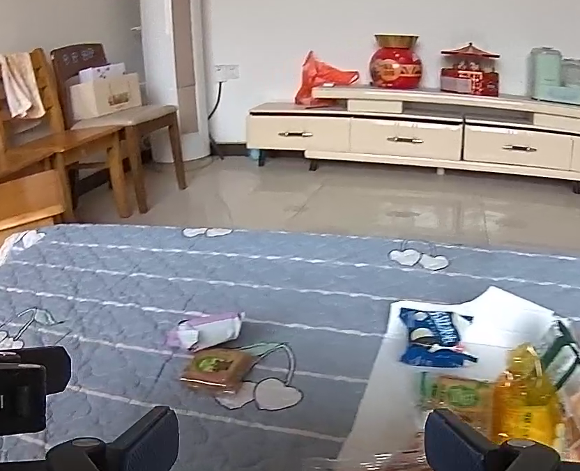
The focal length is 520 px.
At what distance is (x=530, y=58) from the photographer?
2288 millimetres

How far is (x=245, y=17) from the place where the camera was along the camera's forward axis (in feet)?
8.671

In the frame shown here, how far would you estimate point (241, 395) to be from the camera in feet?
1.173

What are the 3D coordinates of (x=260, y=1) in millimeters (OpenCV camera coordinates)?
(-164, -1254, 2582)

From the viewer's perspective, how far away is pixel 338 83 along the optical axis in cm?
260.7

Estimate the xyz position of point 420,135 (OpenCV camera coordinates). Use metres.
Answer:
(0.613, -0.487, 2.410)

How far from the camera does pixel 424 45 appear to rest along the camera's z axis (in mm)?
2436

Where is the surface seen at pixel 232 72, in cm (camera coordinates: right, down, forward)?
(-32.0, -90.9, 279.2)

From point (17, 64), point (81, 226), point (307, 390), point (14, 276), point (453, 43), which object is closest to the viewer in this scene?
point (307, 390)

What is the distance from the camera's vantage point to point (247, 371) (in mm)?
383

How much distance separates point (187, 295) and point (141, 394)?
151mm

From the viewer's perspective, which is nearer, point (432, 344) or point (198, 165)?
point (432, 344)

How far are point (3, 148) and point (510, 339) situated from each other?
1936mm

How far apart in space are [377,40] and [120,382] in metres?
2.420

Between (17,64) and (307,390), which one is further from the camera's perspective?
(17,64)

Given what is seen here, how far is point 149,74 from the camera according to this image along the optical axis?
260.2 cm

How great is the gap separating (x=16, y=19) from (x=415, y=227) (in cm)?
186.8

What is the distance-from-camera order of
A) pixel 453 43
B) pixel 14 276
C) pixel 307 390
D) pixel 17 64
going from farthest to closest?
pixel 453 43 → pixel 17 64 → pixel 14 276 → pixel 307 390

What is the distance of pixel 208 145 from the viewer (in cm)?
290.2

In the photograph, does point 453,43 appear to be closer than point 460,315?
No

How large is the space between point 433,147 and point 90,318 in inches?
85.93

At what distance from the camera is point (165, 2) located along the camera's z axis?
2425mm

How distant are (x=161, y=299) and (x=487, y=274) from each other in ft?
1.086
